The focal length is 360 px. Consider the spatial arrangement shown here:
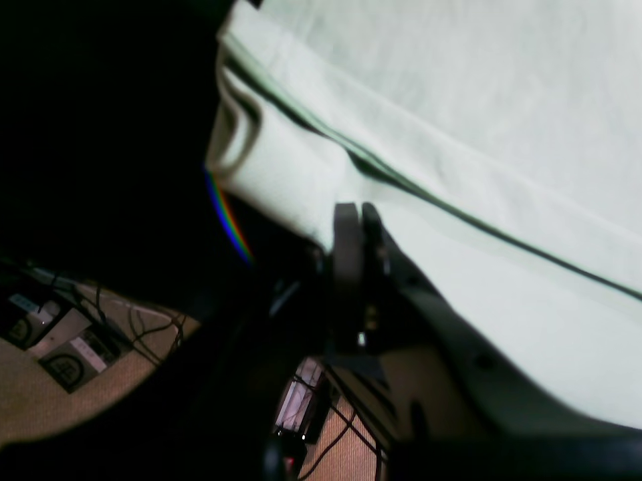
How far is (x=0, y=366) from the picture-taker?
0.724m

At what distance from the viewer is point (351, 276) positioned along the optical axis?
9.6cm

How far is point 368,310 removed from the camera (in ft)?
0.318

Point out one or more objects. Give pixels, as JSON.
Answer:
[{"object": "T-shirt", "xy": [506, 168]}]

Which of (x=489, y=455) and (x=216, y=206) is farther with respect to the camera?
(x=216, y=206)

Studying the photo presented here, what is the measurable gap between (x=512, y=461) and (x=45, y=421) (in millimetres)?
965

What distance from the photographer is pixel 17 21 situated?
12.1 cm

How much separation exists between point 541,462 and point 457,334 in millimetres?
30

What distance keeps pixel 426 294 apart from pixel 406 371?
0.056 ft

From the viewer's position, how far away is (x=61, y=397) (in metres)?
0.747

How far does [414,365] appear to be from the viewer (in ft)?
0.246

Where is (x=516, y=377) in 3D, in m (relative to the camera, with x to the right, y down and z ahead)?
(0.033, 0.023, 0.059)

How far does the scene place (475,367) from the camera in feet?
0.197

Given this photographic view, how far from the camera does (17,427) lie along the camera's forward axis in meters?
0.731

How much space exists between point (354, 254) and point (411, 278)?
1.9 cm

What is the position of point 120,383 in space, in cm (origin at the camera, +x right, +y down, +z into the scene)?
(-41.4, 29.7, 76.9)
